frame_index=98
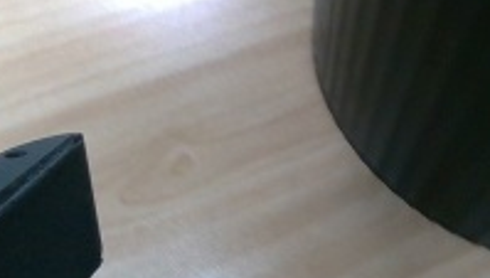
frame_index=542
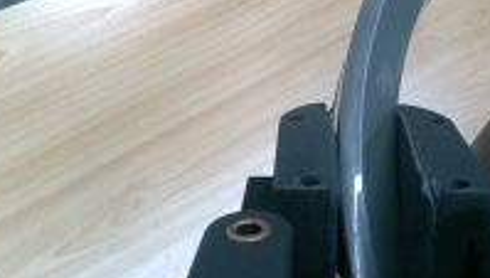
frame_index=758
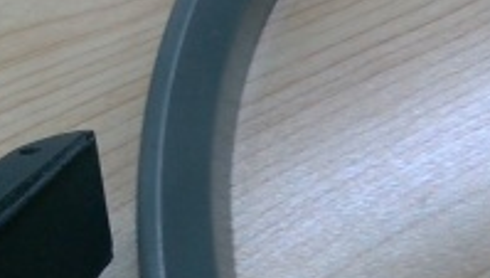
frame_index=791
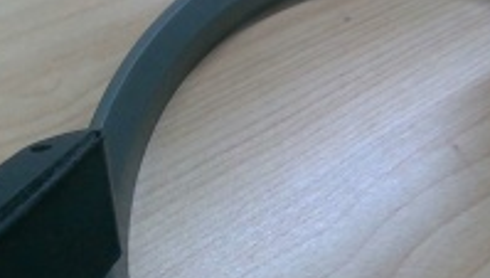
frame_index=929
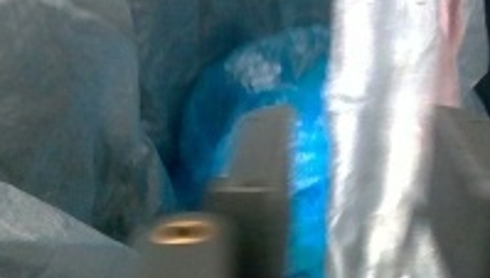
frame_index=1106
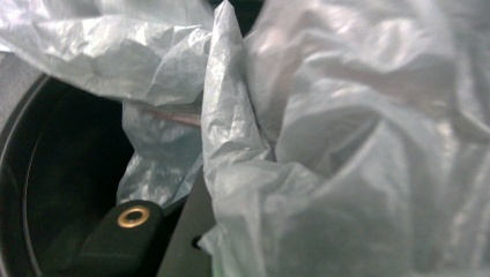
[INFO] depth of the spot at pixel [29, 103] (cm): 15.3
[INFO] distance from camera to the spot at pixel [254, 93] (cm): 9.5
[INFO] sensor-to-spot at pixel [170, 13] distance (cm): 11.9
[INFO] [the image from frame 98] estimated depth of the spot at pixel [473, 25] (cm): 12.0
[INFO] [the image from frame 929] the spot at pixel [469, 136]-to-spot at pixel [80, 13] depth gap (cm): 13.6
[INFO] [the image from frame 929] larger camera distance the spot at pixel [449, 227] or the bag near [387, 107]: bag near [387, 107]
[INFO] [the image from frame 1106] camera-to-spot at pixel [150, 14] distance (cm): 12.1
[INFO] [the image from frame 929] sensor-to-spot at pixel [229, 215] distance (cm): 8.4
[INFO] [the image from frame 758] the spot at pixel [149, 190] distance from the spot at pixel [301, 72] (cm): 5.1
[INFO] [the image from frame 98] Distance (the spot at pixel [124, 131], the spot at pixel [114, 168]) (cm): 1.6
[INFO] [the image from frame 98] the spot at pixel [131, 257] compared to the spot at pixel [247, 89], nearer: spot at pixel [131, 257]
